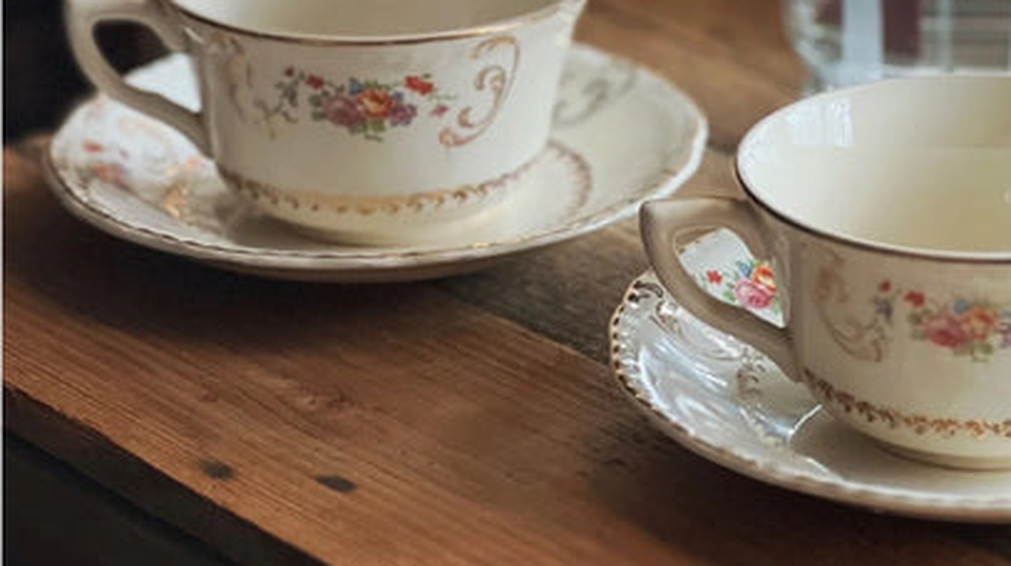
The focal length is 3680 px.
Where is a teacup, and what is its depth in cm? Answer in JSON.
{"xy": [960, 254], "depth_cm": 69.7}
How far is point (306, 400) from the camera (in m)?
0.783
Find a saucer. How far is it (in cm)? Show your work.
Pixel: (224, 229)
Opposite edges: (55, 194), (701, 155)
Size in pixels = √((701 - 55)² + (194 - 155)²) = 647 px
Physical size ≈ 15.1 cm
Depth = focal length · physical size / size in pixels = 3680 · 15.1 / 647 = 85.9 cm
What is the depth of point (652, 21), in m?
1.008
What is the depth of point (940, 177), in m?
0.770
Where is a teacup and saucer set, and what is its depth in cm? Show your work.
Pixel: (366, 98)
Opposite edges: (68, 117), (684, 98)
Size in pixels = √((684 - 68)² + (117 - 98)²) = 616 px
Physical size ≈ 14.1 cm
Depth = focal length · physical size / size in pixels = 3680 · 14.1 / 616 = 84.2 cm
